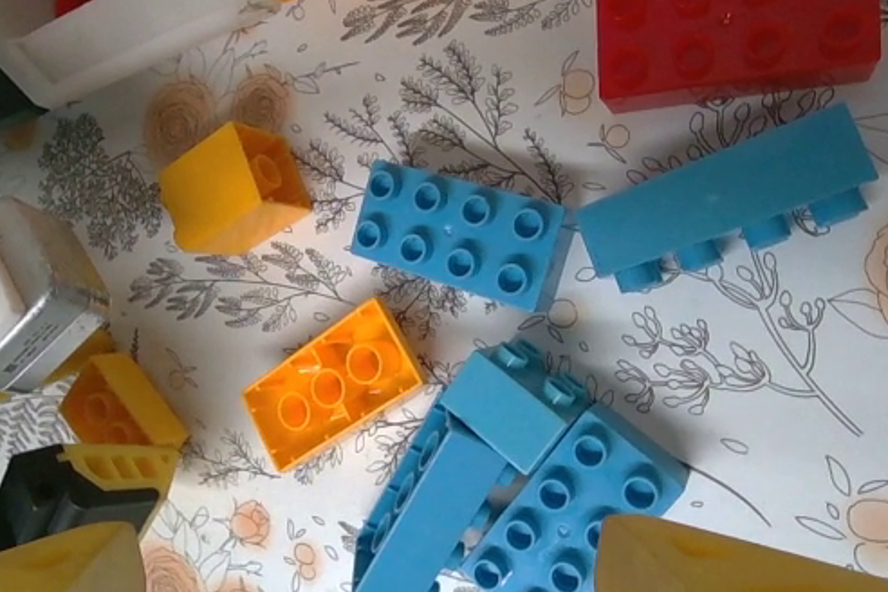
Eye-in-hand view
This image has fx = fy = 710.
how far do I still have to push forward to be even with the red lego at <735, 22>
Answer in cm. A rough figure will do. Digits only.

12

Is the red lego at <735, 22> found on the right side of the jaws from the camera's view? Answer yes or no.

Yes.

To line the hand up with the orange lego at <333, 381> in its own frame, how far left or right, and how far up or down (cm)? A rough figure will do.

left by 1, then down by 6

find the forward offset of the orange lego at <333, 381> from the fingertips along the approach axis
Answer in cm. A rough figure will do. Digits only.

13

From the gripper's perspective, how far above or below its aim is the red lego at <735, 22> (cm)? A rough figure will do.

up by 6

